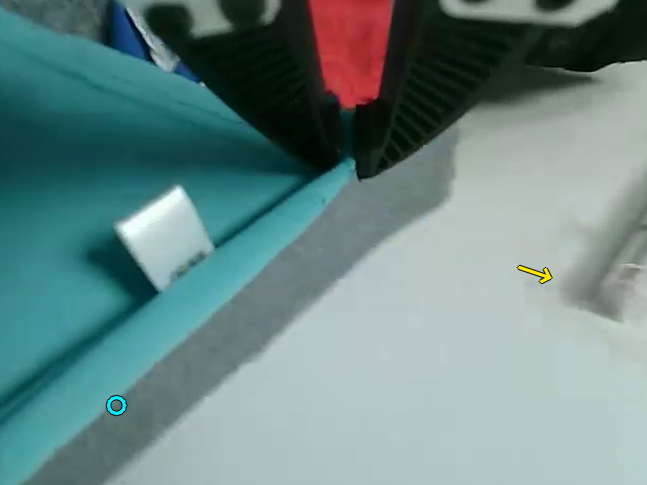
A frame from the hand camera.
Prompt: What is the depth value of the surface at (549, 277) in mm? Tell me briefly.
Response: Close to 524 mm.

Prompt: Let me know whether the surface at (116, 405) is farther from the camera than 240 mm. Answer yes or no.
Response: Yes

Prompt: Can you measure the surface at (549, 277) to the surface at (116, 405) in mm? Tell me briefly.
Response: approx 452 mm

